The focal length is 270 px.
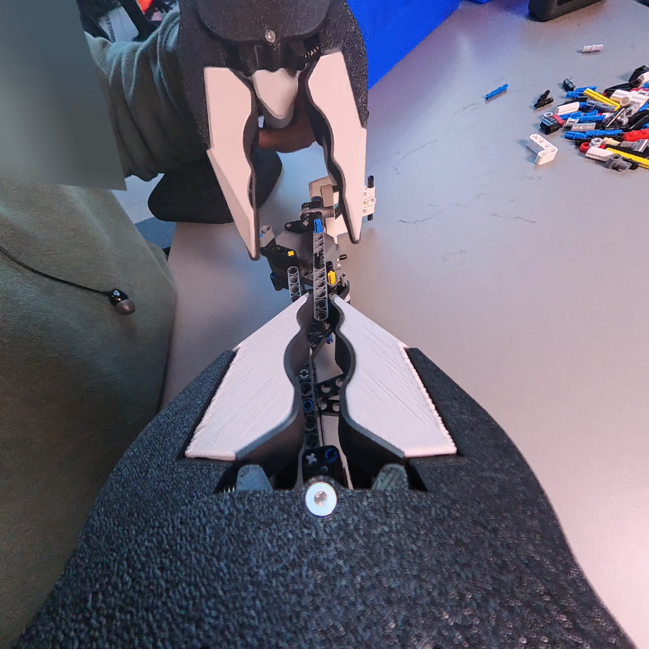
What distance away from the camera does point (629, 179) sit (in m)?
0.21

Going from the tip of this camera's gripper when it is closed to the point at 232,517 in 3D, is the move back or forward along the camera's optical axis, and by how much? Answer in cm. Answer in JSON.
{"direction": "back", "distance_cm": 10.4}

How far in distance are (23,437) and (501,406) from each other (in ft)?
0.92

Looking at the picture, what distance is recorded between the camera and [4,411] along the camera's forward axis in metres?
0.15

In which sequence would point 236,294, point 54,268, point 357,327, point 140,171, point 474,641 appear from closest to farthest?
point 474,641 → point 357,327 → point 54,268 → point 236,294 → point 140,171

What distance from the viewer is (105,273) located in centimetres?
22.2

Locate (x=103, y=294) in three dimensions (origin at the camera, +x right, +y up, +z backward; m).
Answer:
(-0.173, 0.024, -0.213)

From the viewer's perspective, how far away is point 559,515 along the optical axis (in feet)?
0.46

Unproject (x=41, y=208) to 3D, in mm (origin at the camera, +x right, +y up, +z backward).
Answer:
(-198, 81, -191)

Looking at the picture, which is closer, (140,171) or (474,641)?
(474,641)

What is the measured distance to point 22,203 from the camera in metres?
0.18

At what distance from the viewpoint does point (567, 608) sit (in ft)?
0.14

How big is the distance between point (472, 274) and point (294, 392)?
0.19 m

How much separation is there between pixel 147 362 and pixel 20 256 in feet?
0.34

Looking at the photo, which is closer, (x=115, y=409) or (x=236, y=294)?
(x=115, y=409)

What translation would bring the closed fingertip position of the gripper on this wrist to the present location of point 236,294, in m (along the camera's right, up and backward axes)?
(-0.087, 0.015, -0.115)

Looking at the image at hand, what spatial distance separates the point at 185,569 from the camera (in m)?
0.04

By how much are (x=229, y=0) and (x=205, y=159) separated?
0.24 meters

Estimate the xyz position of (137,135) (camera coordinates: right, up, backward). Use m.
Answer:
(-0.209, 0.211, -0.304)

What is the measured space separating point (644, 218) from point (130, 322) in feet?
1.31

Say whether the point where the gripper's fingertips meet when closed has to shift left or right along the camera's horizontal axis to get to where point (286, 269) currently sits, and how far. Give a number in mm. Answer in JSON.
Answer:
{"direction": "left", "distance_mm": 26}

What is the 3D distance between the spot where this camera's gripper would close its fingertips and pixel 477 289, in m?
0.13

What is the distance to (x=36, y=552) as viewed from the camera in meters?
0.16

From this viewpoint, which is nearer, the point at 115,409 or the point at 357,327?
the point at 357,327

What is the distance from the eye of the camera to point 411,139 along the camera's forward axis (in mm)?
303

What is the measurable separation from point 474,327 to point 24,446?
0.29 m

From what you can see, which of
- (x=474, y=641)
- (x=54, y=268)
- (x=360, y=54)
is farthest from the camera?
(x=54, y=268)
